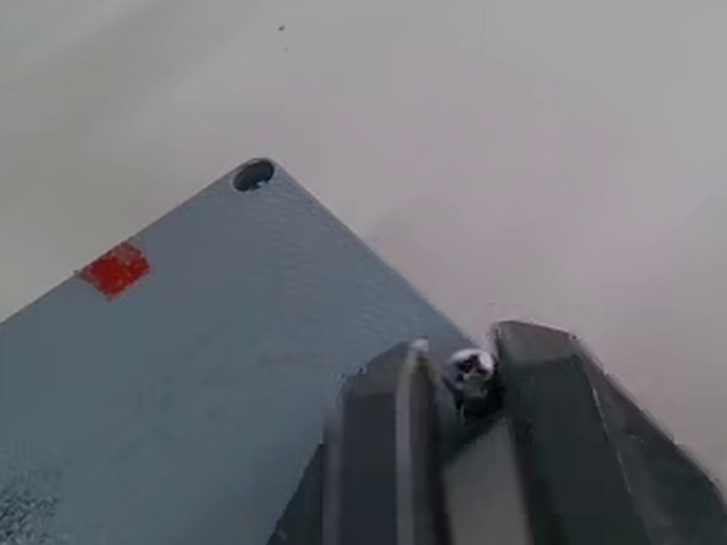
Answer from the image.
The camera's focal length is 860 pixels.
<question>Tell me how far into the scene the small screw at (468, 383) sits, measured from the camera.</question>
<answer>approximately 10.6 centimeters</answer>
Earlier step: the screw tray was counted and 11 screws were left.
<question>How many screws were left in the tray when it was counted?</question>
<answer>11 screws</answer>
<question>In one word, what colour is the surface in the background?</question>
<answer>White</answer>
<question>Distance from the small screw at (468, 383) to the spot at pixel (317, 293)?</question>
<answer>approximately 2.9 centimeters</answer>
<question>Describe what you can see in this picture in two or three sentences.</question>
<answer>A flat grey panel or box with a red mark near one edge and a round hole at its corner lies on a pale surface. In the foreground, two dark gripper fingers hold a small shiny metal screw near the edge of the panel.</answer>
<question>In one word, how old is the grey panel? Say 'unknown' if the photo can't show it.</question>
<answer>Unknown</answer>
